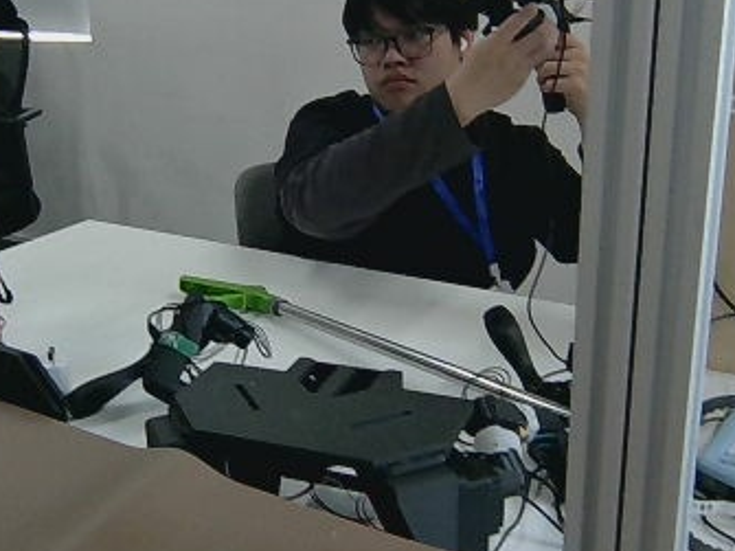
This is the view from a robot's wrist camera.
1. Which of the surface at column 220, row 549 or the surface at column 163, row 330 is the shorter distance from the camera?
The surface at column 220, row 549.
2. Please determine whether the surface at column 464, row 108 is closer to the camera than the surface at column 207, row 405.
Nope.
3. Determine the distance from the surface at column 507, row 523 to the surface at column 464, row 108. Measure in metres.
0.508m.
